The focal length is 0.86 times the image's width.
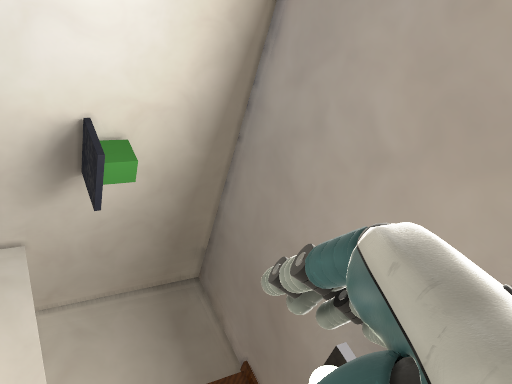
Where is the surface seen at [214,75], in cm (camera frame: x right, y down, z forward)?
(-26.3, -73.9, 279.5)

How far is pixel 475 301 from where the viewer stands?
0.301ft

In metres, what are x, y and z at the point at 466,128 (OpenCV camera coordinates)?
(0.803, -0.242, 1.682)

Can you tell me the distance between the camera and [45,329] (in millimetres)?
3357

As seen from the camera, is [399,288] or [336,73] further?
[336,73]

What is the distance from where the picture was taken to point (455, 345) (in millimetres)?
82

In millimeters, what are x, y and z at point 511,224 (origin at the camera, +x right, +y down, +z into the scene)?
(910, 116, 1570)

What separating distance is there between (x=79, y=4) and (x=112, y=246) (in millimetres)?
1813

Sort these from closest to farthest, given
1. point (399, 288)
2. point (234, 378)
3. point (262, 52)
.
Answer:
point (399, 288) < point (262, 52) < point (234, 378)

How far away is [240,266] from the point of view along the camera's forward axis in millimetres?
3395

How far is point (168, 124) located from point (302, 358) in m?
1.729

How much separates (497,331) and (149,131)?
2891mm

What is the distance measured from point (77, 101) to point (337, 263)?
8.590 ft

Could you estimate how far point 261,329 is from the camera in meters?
3.208

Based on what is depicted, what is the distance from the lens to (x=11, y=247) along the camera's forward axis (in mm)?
2948

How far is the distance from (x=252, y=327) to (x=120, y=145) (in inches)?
65.31

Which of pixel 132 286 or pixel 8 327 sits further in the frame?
pixel 132 286

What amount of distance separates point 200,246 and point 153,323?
0.742 meters

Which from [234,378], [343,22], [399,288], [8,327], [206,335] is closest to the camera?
[399,288]

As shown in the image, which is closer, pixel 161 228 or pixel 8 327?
pixel 8 327

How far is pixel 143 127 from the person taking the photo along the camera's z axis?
2807 millimetres

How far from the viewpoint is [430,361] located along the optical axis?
0.085 metres

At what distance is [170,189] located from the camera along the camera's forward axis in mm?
3262
